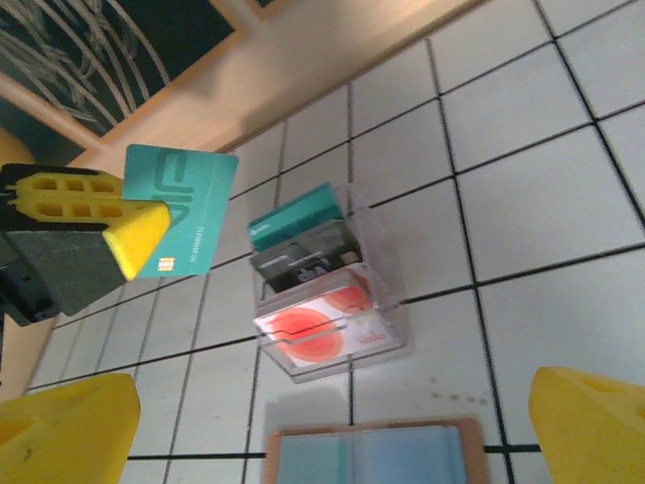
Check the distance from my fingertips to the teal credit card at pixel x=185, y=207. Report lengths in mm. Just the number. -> 151
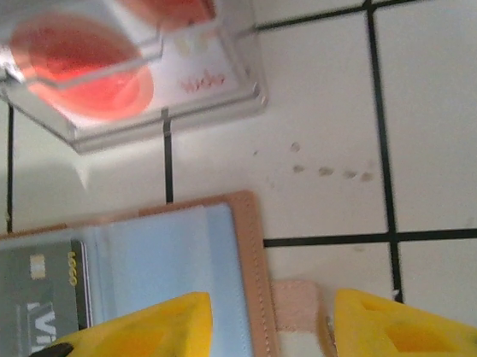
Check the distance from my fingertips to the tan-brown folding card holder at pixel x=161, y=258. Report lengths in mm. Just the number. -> 80
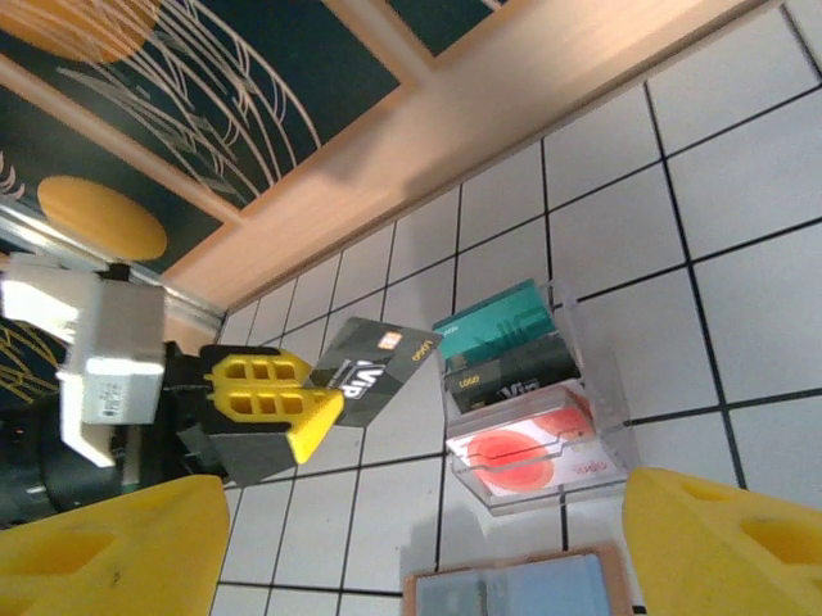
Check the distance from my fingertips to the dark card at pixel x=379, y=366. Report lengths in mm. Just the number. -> 163
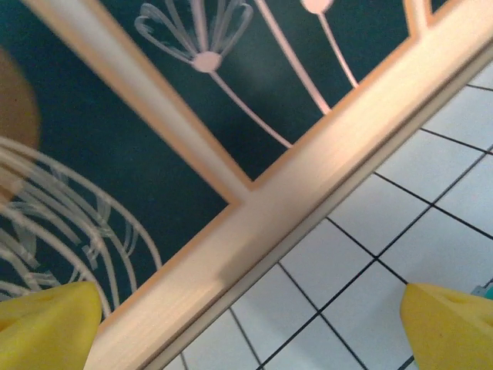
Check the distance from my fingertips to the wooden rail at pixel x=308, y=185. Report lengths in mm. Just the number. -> 389
